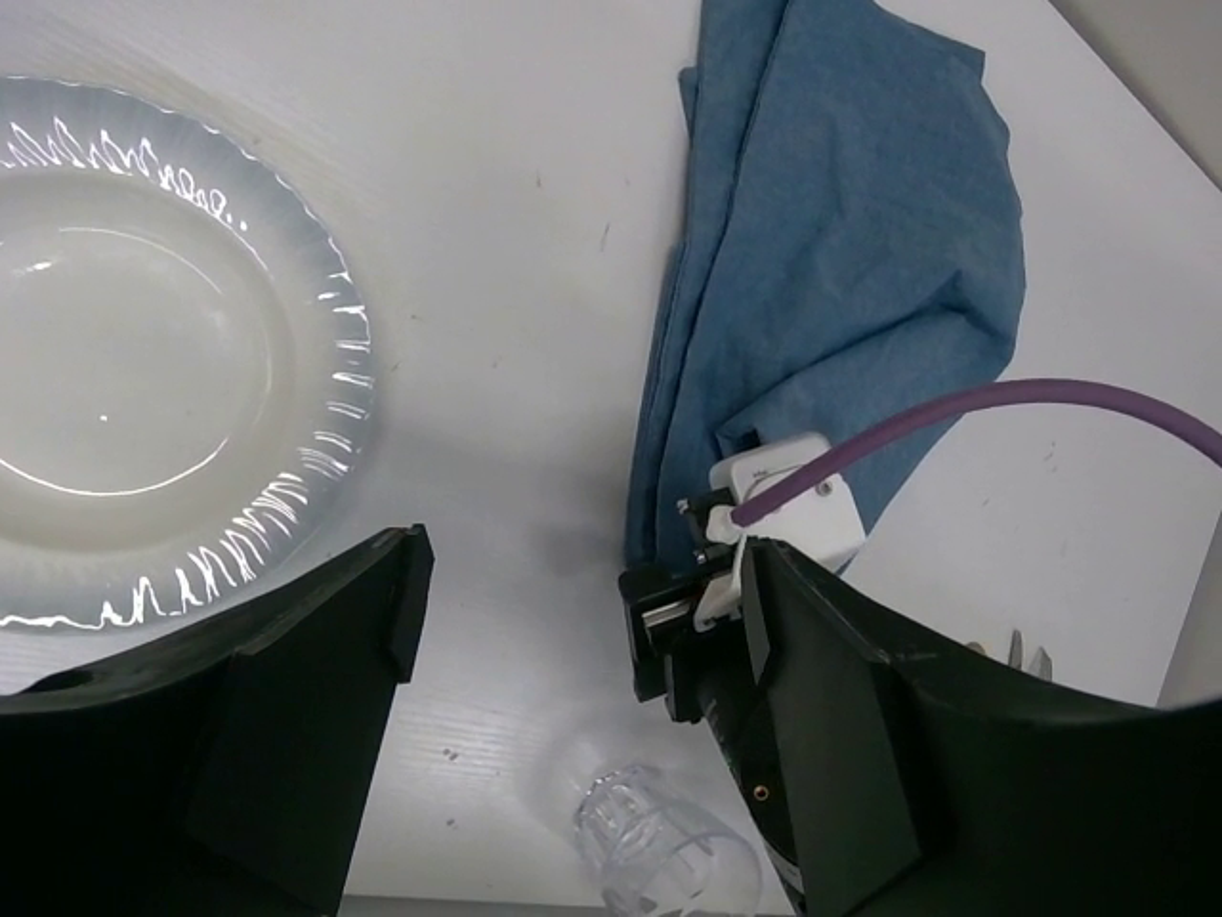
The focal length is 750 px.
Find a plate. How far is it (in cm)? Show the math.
Pixel: (188, 348)
Edge pixels: (187, 117), (187, 612)
Size in the image = 612 − 117 = 495 px
Physical size ≈ 21.0 cm
Depth = focal length × physical size / size in the image = 750 × 21.0 / 495 = 31.8 cm
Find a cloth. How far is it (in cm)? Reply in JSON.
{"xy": [842, 287], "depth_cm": 44.3}
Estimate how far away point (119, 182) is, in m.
0.29
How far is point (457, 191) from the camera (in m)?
0.37
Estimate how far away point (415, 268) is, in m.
0.37
